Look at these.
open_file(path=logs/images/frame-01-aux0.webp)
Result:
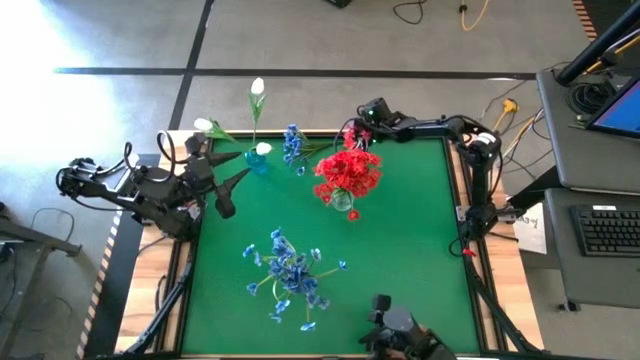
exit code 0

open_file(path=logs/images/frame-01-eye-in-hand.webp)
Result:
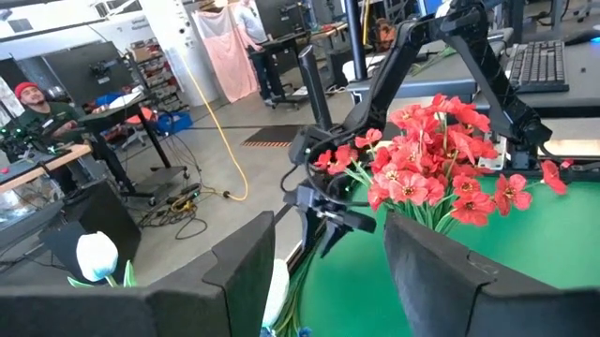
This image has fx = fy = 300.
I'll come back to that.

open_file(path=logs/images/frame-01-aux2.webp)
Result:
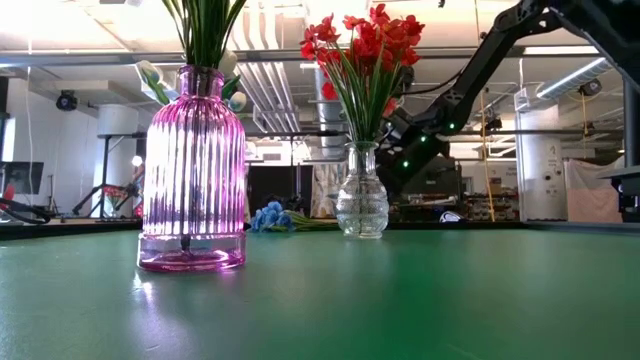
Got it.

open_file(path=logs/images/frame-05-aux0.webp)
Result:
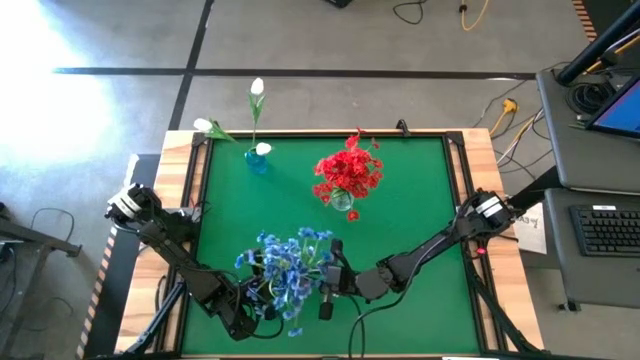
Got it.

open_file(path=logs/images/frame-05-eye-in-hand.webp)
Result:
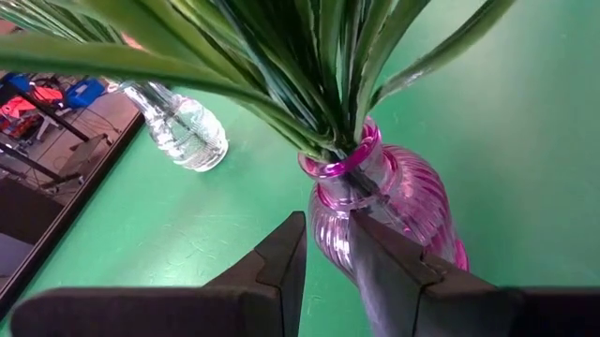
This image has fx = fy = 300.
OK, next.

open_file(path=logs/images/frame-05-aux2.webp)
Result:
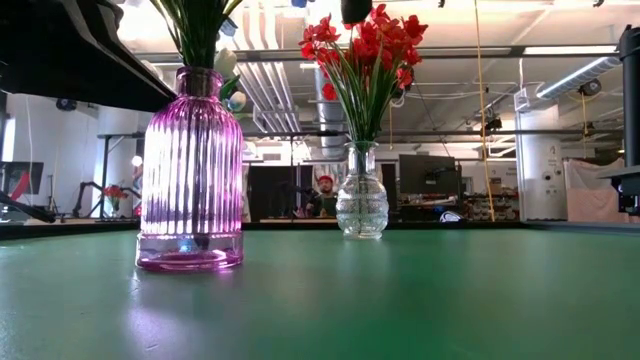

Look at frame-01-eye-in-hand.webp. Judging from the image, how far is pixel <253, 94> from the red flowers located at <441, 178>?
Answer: approx. 20.0 feet
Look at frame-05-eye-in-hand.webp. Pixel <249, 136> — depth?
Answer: approx. 1.3 feet
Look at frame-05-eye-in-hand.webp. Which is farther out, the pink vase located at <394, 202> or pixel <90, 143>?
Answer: pixel <90, 143>
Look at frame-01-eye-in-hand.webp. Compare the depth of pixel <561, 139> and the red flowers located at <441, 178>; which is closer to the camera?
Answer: the red flowers located at <441, 178>
